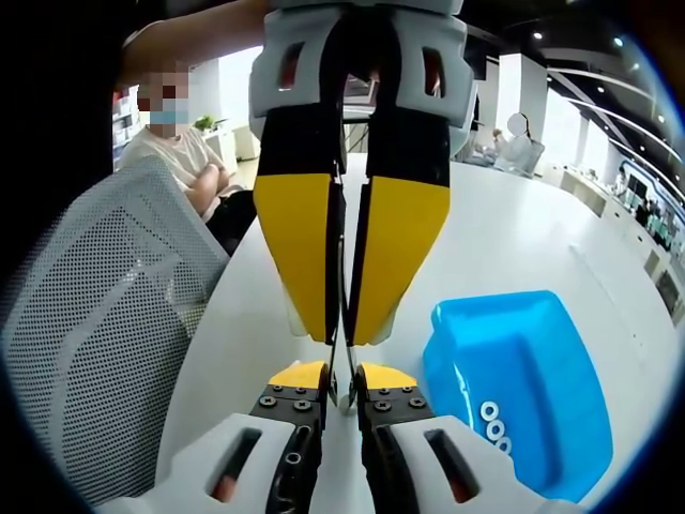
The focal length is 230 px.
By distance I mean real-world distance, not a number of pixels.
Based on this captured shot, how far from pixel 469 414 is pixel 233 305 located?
7.87 inches

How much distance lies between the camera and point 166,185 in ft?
0.568

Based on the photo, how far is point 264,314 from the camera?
184 millimetres

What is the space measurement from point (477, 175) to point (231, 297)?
65.4 cm

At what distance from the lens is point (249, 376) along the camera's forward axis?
13.8 cm

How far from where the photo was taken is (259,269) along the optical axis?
230 mm

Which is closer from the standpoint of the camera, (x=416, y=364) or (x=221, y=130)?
(x=416, y=364)

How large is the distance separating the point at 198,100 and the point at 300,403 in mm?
4935

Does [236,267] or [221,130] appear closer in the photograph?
[236,267]

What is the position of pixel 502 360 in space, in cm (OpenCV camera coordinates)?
(12.6, 8.0, 13.7)

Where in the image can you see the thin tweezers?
(333, 387)

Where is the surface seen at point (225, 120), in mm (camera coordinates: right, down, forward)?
(-2232, -2608, 3156)

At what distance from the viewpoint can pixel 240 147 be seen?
3.319 metres

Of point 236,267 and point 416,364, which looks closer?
point 416,364

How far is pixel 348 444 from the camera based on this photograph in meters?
0.104

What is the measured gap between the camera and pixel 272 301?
0.196 m

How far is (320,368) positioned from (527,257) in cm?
31.0

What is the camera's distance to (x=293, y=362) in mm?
150
